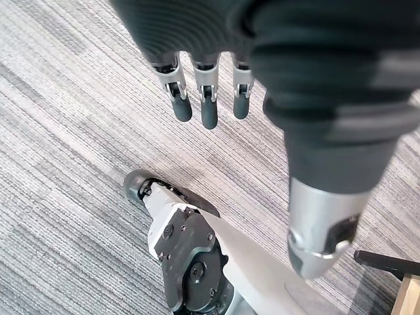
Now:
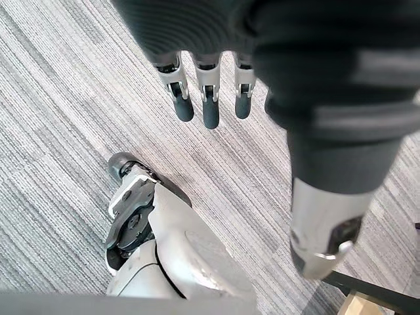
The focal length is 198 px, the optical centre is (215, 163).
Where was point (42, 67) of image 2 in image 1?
[26, 93]
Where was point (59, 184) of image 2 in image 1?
[74, 219]
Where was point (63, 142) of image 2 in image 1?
[68, 172]
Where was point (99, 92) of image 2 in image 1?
[94, 108]
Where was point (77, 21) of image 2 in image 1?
[52, 33]
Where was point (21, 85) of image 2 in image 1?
[7, 118]
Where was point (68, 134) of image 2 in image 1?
[71, 163]
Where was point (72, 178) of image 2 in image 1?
[87, 209]
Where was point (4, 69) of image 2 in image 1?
out of view
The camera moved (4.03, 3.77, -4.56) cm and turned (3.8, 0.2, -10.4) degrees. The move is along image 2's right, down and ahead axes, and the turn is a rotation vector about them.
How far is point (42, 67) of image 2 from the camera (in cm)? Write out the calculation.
Same point in image 1: (26, 93)
Lens distortion: small
With the camera's turn undone = (26, 93) rotated by (-3.8, -0.2, 10.4) degrees = (44, 75)
Parallax in y = 75 - 67 = 8 px, too small to triangulate
Estimated depth ~ 43.6 cm
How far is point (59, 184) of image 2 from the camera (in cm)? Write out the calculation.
Same point in image 1: (74, 219)
Lens distortion: small
With the camera's turn undone = (74, 219) rotated by (-3.8, -0.2, 10.4) degrees = (61, 206)
Parallax in y = 206 - 184 = 22 px
Pixels from centre = 206 - 163 = 43 px
Depth = (focal length * move down - pixels from centre * move ahead) / parallax = (198 * 3.77 - 43 * (-4.56)) / 22 = (746.46 - (-196.08)) / 22 = 942.54 / 22 = 42.8 cm
